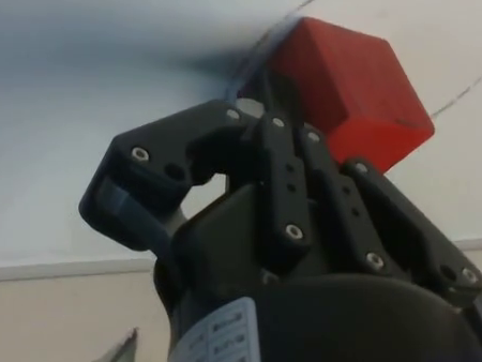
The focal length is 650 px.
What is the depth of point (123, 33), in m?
0.24
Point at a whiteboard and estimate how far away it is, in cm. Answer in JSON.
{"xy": [3, 81], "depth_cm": 25.3}
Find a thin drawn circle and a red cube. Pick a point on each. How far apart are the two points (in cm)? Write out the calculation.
Thin drawn circle: at (473, 17), depth: about 28.7 cm
Red cube: at (350, 86), depth: about 23.2 cm
Offset across the image: about 7.7 cm
Depth offset = 28.7 - 23.2 = 5.5 cm
Total distance = sqrt(offset across the image^2 + depth offset^2) = sqrt(7.7^2 + 5.5^2) = 9.5 cm
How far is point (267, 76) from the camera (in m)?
0.24
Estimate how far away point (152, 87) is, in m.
0.28
